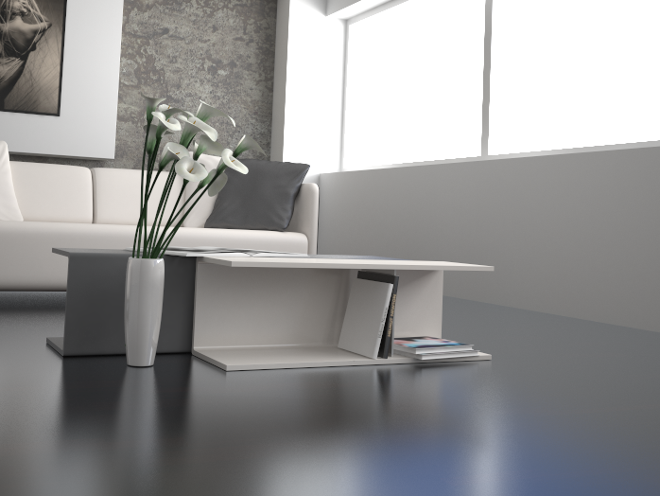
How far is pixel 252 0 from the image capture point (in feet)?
23.6

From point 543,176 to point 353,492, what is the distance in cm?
359

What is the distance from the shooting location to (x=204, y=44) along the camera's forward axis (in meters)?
7.02

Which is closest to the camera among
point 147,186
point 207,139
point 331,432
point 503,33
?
point 331,432

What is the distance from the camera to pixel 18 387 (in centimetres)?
206

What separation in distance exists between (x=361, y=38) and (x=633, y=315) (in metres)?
4.10

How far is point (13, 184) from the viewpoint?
14.4ft

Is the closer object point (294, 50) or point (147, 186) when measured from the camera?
point (147, 186)

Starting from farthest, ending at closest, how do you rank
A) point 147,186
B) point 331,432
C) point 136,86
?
point 136,86 → point 147,186 → point 331,432

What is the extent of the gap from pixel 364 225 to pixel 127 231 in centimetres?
273

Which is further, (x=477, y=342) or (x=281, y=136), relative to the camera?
(x=281, y=136)

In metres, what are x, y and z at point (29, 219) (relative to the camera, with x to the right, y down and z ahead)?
(-1.61, -0.15, 4.41)

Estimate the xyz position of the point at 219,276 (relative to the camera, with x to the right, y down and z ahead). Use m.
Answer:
(-0.36, 0.09, 2.71)

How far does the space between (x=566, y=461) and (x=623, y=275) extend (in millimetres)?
2723

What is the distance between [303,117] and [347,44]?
31.0 inches

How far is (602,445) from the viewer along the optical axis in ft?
5.96

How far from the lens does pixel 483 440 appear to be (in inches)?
70.9

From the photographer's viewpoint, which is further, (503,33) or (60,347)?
(503,33)

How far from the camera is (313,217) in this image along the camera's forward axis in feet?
15.2

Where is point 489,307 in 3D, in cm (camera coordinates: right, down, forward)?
(91, 33, 488)

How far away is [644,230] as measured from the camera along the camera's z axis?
4.08 m

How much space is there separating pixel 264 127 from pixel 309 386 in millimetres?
5264

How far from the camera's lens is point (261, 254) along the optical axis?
2.81 m
